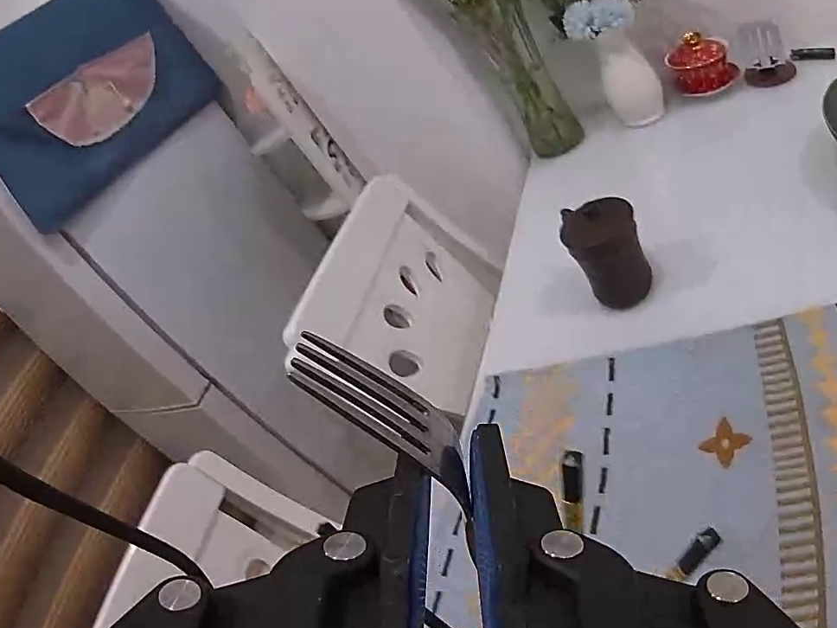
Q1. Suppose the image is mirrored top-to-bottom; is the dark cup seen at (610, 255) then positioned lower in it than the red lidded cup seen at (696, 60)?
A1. no

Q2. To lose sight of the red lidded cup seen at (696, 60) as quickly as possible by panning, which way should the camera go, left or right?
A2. left

